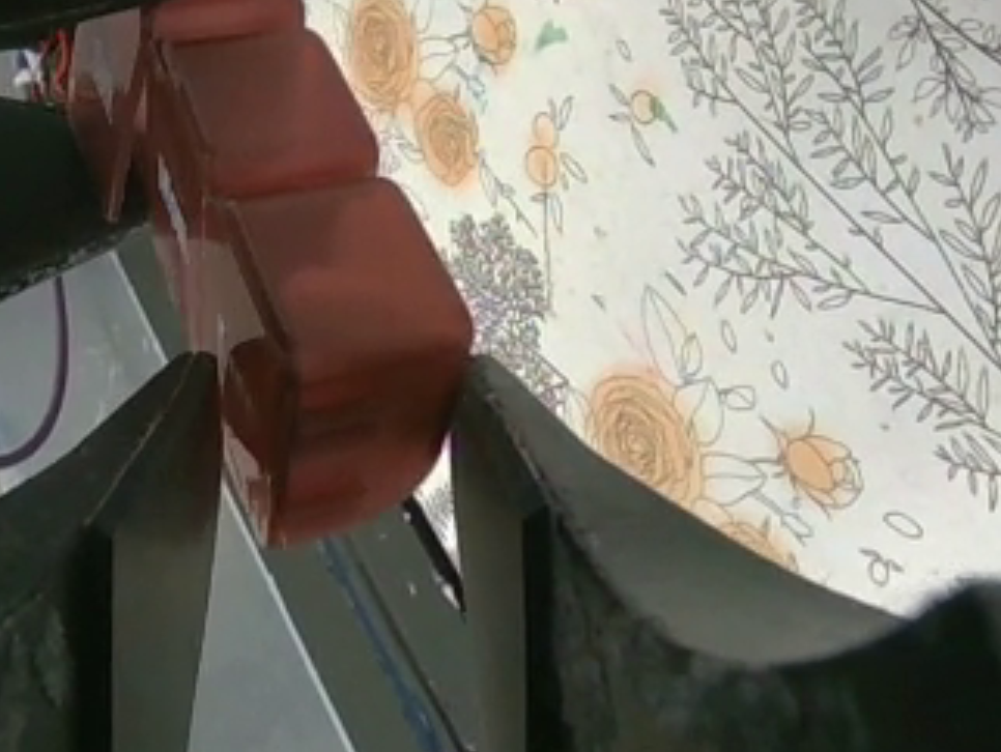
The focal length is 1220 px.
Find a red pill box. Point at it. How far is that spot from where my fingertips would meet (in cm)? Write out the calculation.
Where the fingertips would meet: pixel (327, 386), depth ≈ 14.9 cm
Red pill box: pixel (340, 315), depth ≈ 12.8 cm
Ahead = object depth - fingertip depth = 12.8 - 14.9 = -2.1 cm
Right of the fingertips ≈ 0.2 cm
Down from the fingertips ≈ -1.0 cm
Total distance = √(ahead² + right² + down²) = √((-2.1)² + 0.2² + (-1.0)²) = 2.3 cm
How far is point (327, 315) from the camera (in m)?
0.128
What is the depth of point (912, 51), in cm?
22.9
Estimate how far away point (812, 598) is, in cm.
7.6
